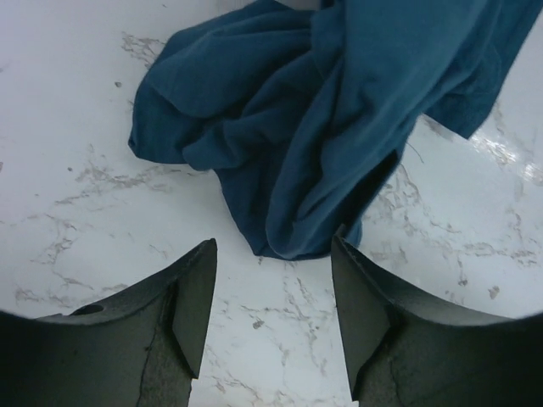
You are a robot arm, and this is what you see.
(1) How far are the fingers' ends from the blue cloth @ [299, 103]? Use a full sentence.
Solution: The gap from the gripper tips to the blue cloth @ [299, 103] is around 0.080 metres.
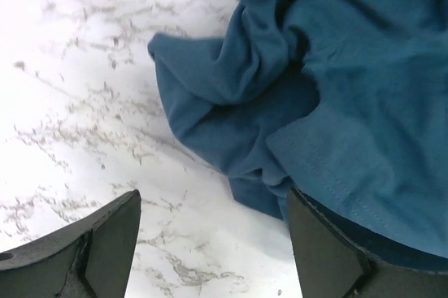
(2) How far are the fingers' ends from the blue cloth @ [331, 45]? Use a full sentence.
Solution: The gap from the gripper tips to the blue cloth @ [331, 45] is around 0.095 metres.
